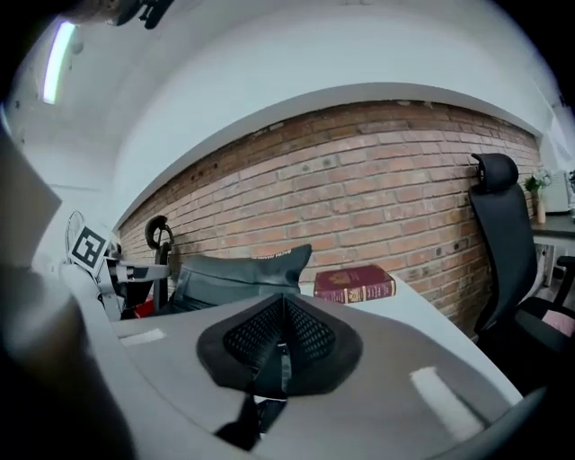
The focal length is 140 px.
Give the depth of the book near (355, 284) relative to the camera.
Roughly 0.327 metres from the viewpoint.
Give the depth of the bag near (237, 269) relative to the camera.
Roughly 0.203 metres from the viewpoint.
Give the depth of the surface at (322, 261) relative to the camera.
Roughly 0.486 metres from the viewpoint.
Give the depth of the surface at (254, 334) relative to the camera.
Roughly 0.071 metres from the viewpoint.
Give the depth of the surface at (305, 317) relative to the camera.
Roughly 0.080 metres from the viewpoint.
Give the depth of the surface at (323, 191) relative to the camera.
Roughly 0.484 metres from the viewpoint.
